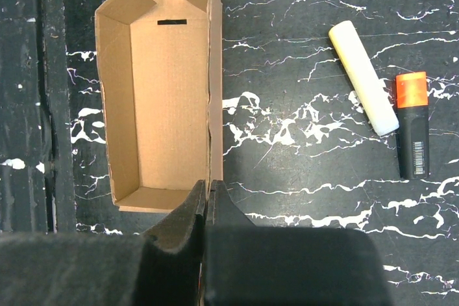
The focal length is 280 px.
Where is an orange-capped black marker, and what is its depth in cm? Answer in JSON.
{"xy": [410, 82], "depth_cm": 27.0}
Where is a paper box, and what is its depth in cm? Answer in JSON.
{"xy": [158, 29], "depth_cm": 28.0}
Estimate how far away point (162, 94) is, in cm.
29.1
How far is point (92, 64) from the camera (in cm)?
31.4
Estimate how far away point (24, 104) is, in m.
0.327
